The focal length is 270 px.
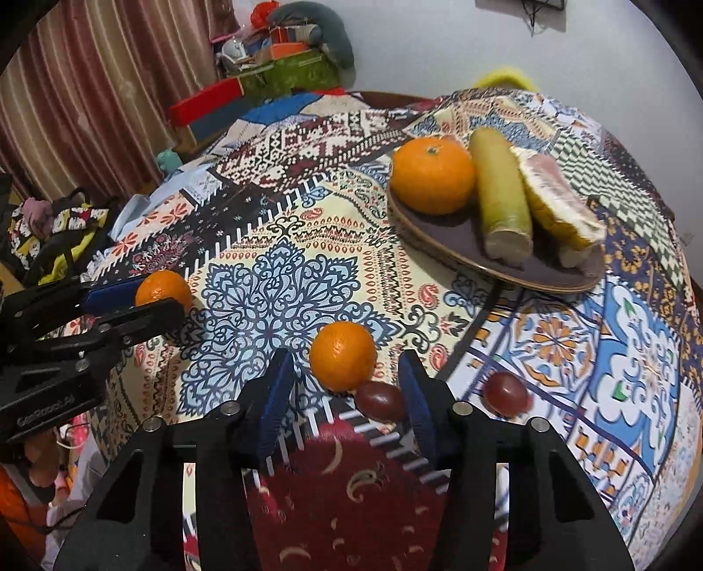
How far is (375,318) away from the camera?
15.4 centimetres

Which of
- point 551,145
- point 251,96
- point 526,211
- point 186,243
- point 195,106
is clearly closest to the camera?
point 526,211

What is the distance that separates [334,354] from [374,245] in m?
0.091

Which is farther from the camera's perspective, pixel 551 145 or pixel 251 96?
pixel 251 96

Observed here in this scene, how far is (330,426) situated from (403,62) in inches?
62.00

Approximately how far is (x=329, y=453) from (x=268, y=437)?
4.8 cm

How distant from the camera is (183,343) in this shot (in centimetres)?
15.0

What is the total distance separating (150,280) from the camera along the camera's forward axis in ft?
0.425

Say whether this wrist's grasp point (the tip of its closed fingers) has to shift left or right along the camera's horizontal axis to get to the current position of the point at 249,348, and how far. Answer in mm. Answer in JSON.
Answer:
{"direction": "left", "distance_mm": 55}

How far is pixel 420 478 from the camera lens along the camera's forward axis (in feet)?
0.324

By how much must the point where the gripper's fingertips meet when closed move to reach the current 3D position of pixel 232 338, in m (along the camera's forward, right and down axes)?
(0.023, -0.067, -0.008)

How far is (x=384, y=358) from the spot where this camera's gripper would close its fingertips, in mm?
24

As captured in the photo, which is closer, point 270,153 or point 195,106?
point 270,153

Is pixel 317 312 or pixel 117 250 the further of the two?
pixel 117 250

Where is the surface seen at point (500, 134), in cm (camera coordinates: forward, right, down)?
(16.4, 12.6, -12.5)

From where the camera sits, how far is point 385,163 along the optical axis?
9.36 inches

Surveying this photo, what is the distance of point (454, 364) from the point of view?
13.5cm

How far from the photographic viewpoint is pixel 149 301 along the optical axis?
0.124m

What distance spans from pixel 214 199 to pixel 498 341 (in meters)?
0.309

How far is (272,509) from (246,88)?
174.7cm

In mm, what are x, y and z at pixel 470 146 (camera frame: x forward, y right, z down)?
(177, 101, -115)

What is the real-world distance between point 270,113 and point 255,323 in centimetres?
87.5

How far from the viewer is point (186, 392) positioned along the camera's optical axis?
0.131m

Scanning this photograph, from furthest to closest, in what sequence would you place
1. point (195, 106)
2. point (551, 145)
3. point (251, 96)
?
point (251, 96), point (195, 106), point (551, 145)

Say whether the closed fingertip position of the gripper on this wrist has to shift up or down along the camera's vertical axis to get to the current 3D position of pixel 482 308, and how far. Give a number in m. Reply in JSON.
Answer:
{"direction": "up", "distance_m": 0.026}

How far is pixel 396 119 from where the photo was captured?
0.296 metres

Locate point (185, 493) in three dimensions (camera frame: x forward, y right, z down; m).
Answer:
(0.094, -0.083, 0.106)
